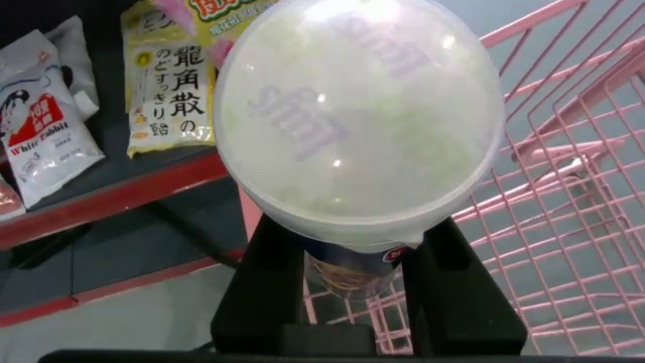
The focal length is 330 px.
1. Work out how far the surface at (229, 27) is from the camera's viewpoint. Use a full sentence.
As far as I can tell, the surface at (229, 27) is 359 mm from the camera.
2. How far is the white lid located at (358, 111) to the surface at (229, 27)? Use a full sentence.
Measured in 3D, the distance from the white lid located at (358, 111) to the surface at (229, 27) is 348 mm.
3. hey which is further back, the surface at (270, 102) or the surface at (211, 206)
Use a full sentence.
In terms of distance to the camera, between the surface at (270, 102) and the surface at (211, 206) the larger belongs to the surface at (211, 206).
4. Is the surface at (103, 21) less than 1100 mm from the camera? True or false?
true
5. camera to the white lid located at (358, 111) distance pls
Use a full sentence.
Looking through the camera, the white lid located at (358, 111) is about 66 mm away.
